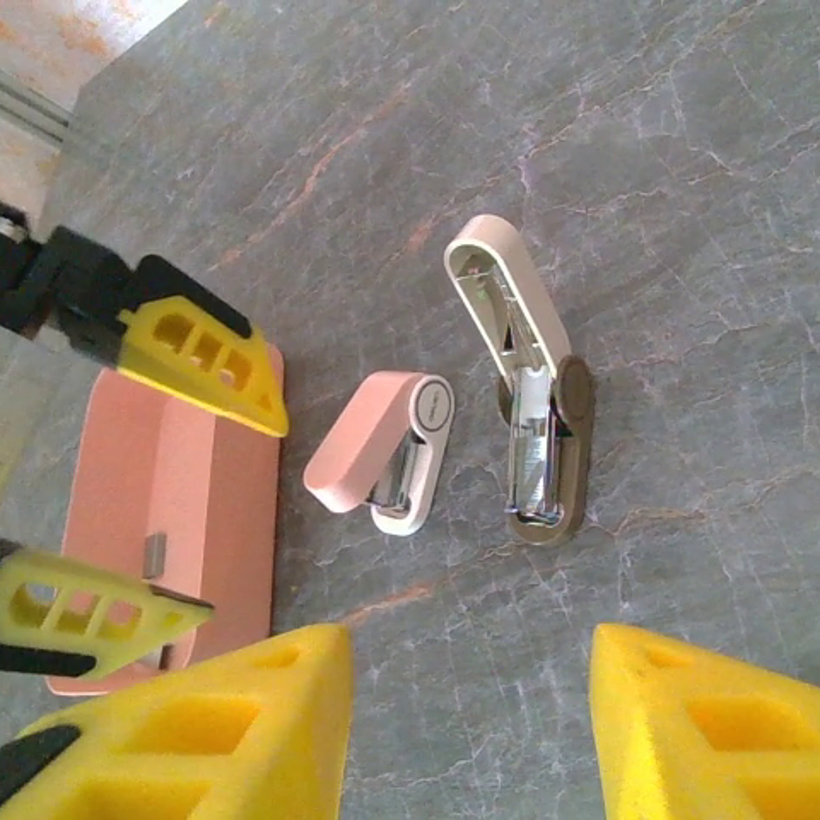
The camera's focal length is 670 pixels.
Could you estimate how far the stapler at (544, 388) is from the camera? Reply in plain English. I'd estimate 233 millimeters.
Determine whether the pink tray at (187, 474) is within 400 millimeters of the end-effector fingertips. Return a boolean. true
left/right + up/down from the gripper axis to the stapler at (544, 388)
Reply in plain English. The alignment correction needed for the stapler at (544, 388) in gripper coordinates is 25 millimeters right and 24 millimeters down.
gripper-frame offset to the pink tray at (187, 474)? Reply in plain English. Go 164 millimeters left, 132 millimeters down and 259 millimeters forward.
